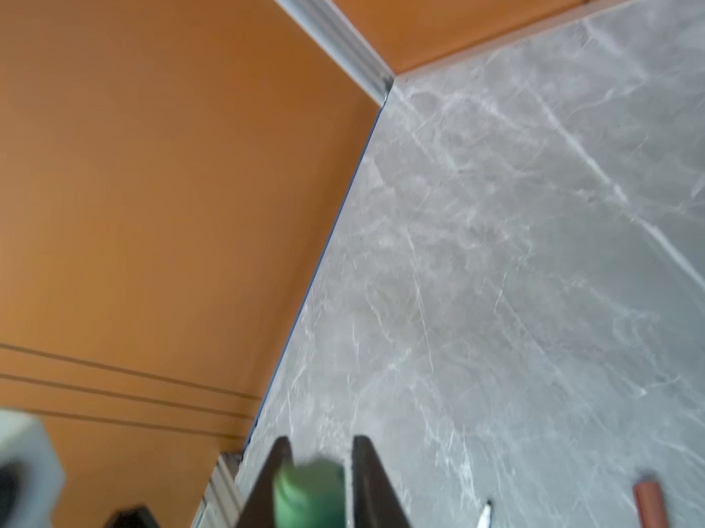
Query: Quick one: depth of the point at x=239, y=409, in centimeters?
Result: 61.6
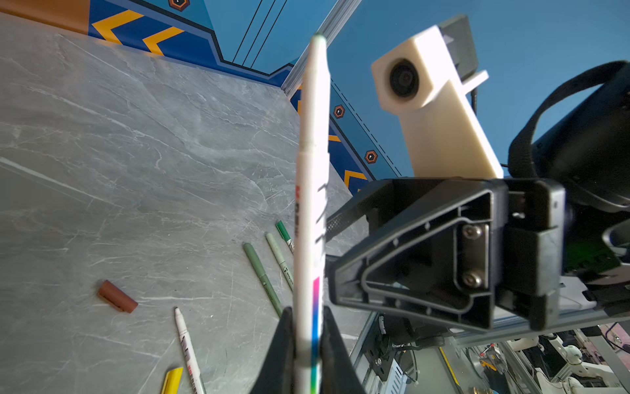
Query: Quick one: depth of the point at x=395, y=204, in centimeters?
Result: 14.9
